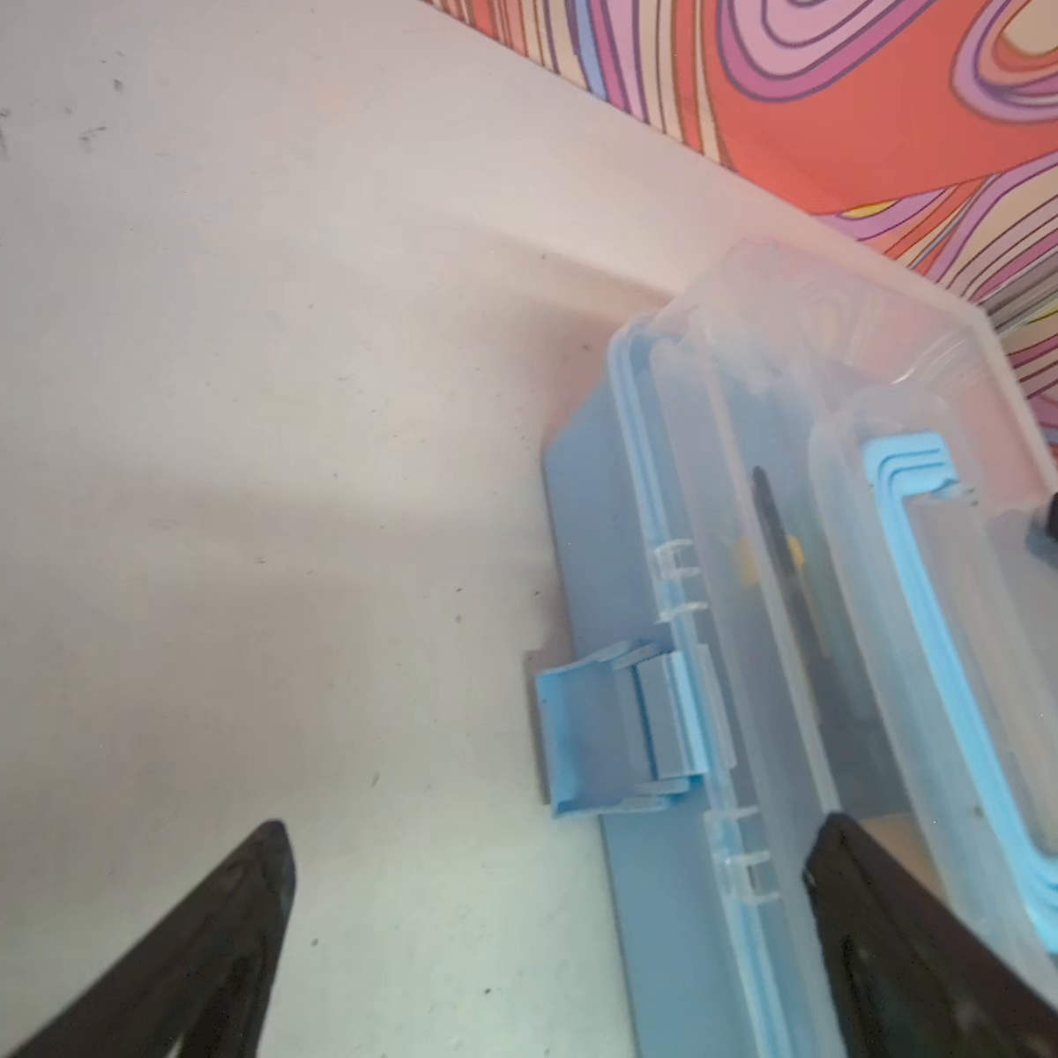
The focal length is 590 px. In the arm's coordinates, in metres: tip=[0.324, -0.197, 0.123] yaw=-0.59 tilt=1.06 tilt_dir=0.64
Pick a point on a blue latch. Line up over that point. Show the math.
Blue latch: at (616, 707)
Going straight down, the gripper lands at: (357, 864)
Error right in the image: about 0.068 m
Error up in the image: about 0.043 m
Image right, in the arm's axes = (cos(yaw), sin(yaw)) = (cos(-0.59), sin(-0.59)) = (0.831, -0.556)
Image up, in the arm's axes = (-sin(yaw), cos(yaw)) = (0.556, 0.831)
Move = error right * image right + error up * image up = 0.068 * (0.831, -0.556) + 0.043 * (0.556, 0.831) = (0.080, -0.002) m
New position = tip + move = (0.324, -0.197) + (0.080, -0.002) = (0.404, -0.199) m
Length of the move = sqrt(0.080^2 + (-0.002)^2) = 0.080 m
Already lined up (within 0.02 m)? 0.080 >= 0.02, so no
